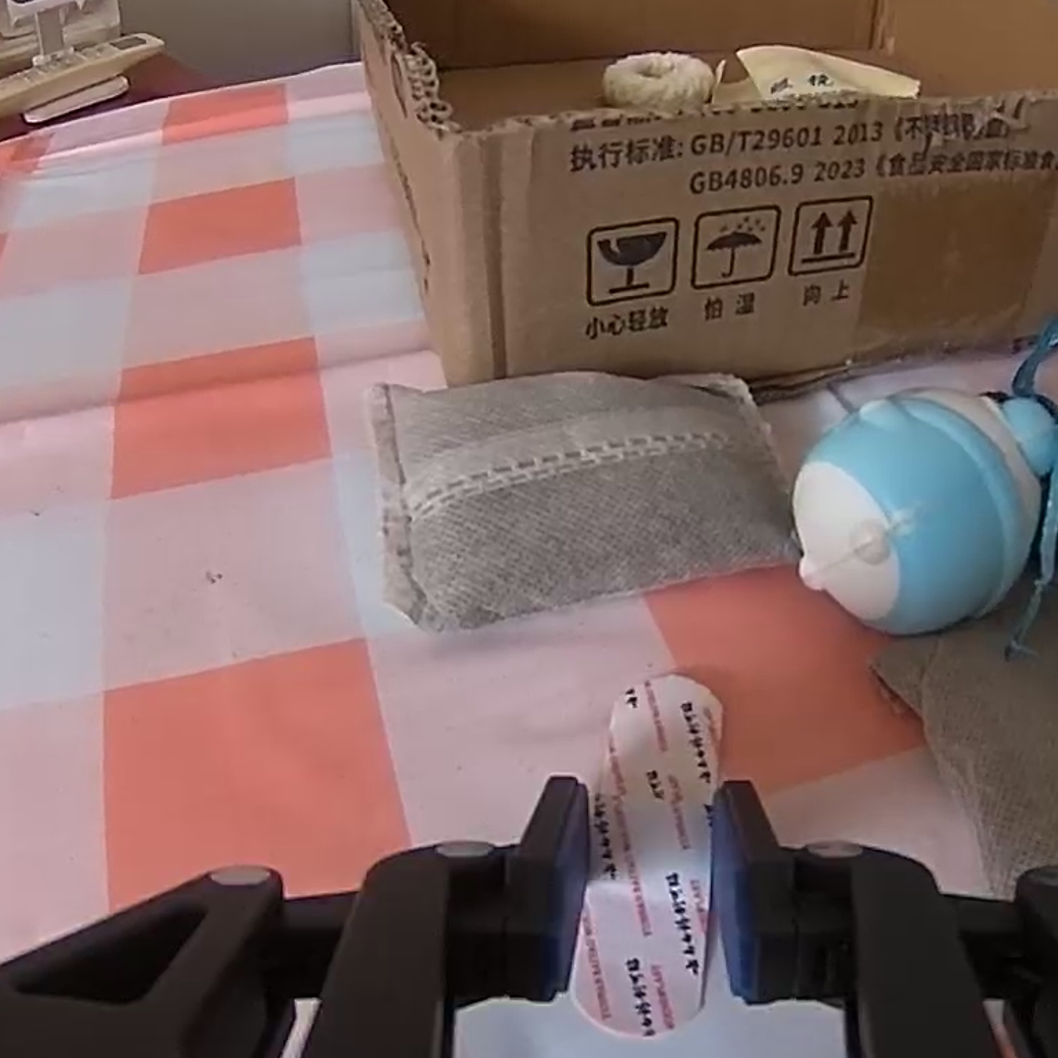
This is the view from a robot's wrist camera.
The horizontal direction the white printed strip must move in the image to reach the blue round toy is right.
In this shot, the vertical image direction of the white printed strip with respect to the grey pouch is down.
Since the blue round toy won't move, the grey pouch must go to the right in the image to meet it.
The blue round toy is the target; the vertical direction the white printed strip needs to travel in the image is up.
